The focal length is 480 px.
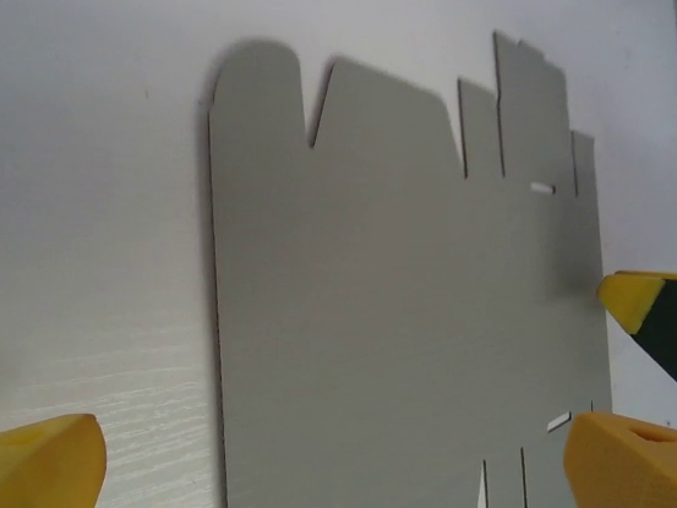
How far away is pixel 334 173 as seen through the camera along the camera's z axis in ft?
0.577

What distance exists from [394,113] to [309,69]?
0.156ft

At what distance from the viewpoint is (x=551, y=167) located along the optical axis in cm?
31.5

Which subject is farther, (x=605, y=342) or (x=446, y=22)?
(x=605, y=342)

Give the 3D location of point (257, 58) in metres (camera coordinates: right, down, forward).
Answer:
(-0.026, -0.064, 0.156)

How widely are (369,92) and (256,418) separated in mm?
130

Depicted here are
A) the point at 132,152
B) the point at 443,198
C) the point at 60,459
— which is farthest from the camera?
the point at 443,198

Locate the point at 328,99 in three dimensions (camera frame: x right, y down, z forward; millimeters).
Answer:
(-4, -56, 177)

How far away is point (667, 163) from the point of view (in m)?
0.540

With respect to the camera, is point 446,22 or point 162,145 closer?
point 162,145

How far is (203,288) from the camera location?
13.6 centimetres

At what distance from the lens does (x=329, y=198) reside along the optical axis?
0.568ft

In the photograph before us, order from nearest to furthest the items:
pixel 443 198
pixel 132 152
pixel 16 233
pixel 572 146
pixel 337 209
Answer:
pixel 16 233
pixel 132 152
pixel 337 209
pixel 443 198
pixel 572 146

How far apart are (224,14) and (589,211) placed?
307 millimetres

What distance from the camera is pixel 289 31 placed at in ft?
0.545

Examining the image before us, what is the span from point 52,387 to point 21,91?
2.68 inches

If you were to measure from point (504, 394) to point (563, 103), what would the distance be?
21.3cm

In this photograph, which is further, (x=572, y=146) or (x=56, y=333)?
(x=572, y=146)

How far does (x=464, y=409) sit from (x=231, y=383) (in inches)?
4.85

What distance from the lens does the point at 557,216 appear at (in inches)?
12.41

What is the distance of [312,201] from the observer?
0.167 metres

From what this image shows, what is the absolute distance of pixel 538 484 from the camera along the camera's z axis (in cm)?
26.1

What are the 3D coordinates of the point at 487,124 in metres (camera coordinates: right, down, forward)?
(0.080, -0.069, 0.260)
